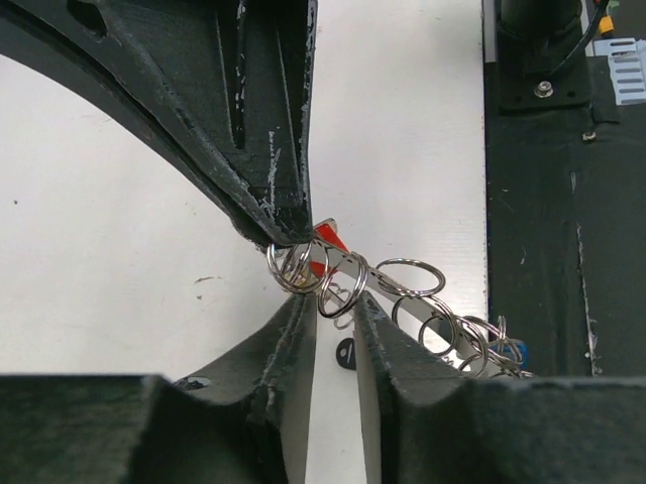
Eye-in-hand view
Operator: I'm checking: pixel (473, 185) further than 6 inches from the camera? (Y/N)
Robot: Y
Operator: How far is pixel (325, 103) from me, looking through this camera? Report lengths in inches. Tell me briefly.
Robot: Somewhere near 16.7 inches.
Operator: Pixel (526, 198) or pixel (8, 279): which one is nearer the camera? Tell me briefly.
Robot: Pixel (526, 198) is the nearer one.
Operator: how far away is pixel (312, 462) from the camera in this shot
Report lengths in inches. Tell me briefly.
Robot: It's about 11.5 inches away.
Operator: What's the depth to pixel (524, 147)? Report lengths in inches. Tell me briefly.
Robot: That's 13.6 inches.
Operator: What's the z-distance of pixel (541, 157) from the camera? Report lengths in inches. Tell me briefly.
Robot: Looks like 13.2 inches.
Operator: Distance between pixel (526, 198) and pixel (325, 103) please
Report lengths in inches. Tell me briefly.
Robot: Approximately 8.1 inches.
